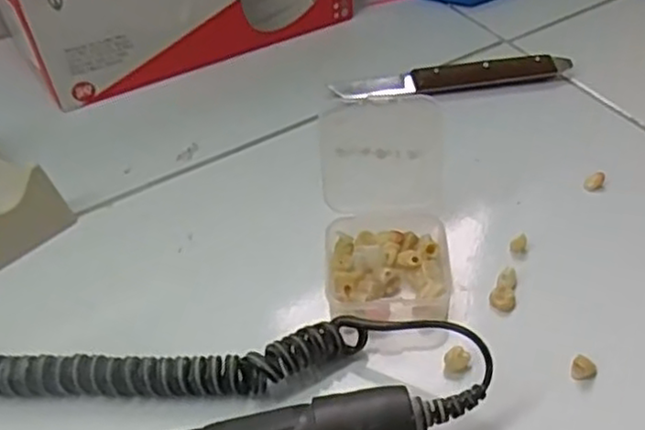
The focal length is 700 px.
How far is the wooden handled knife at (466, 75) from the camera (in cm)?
43.3
